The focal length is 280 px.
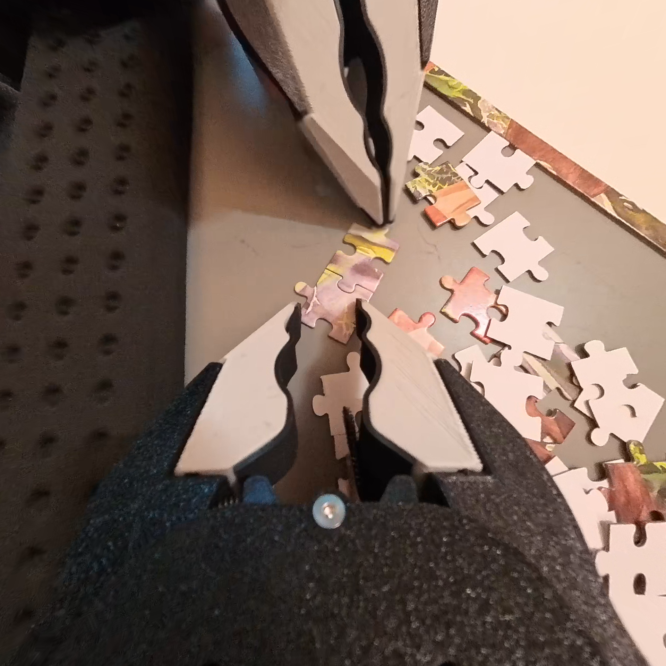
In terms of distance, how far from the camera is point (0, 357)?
13.2 cm

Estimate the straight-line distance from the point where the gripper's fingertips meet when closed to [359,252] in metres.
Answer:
0.037

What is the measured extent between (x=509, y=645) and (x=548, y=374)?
0.466 ft

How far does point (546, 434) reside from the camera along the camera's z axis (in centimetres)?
13.9

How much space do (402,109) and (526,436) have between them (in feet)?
0.549

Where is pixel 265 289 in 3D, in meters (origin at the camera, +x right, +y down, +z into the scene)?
(-0.038, -0.024, 0.159)

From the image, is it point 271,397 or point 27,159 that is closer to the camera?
point 271,397

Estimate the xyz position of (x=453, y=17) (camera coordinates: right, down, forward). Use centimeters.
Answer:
(8.6, -22.5, 19.9)

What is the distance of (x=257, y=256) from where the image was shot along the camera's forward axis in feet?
0.535

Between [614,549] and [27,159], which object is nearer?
[614,549]

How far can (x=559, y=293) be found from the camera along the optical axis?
0.156 metres

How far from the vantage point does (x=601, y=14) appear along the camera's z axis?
0.198 metres

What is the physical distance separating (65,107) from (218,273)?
131mm

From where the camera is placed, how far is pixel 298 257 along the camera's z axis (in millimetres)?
162

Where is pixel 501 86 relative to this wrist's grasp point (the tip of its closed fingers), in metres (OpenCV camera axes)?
(0.113, -0.149, 0.034)

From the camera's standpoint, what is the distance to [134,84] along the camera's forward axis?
165 mm

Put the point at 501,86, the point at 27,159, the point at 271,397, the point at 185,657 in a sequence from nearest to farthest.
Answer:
the point at 185,657
the point at 271,397
the point at 27,159
the point at 501,86

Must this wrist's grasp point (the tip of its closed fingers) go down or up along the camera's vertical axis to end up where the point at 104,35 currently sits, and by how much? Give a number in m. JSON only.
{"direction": "up", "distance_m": 0.169}

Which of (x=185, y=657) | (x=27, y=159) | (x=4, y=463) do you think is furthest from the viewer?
(x=27, y=159)

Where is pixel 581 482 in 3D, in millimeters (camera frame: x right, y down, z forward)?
(119, 72, 134)

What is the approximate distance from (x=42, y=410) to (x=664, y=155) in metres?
0.369

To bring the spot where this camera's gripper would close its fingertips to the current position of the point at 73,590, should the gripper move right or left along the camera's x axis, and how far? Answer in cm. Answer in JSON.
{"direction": "left", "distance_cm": 4.1}

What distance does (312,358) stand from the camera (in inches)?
5.91

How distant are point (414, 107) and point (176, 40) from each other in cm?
17.2

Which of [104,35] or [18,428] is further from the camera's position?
[104,35]

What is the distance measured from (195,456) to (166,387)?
8.6 cm

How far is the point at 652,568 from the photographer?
126mm
